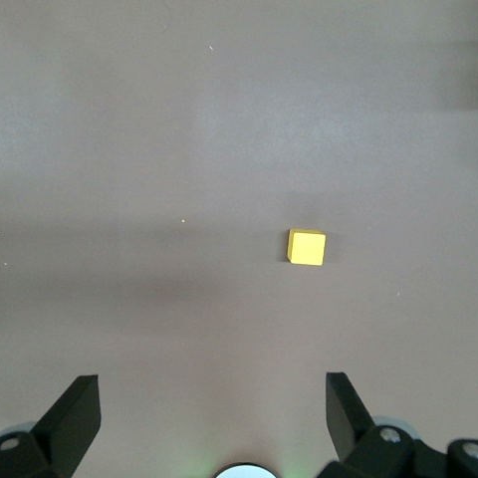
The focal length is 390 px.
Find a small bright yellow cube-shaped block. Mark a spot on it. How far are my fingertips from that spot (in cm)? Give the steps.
Where the fingertips would meet: pixel (213, 380), depth ≈ 16.4 cm
Small bright yellow cube-shaped block: pixel (306, 249), depth ≈ 60.4 cm
Forward = object depth − fingertip depth = 60.4 − 16.4 = 44.0 cm
Right of the fingertips ≈ 11.7 cm
Down from the fingertips ≈ -4.6 cm
Total distance = √(forward² + right² + down²) = √(44.0² + 11.7² + (-4.6)²) = 45.8 cm
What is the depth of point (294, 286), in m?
0.663
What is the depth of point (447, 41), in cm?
58.8
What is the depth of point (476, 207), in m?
0.635
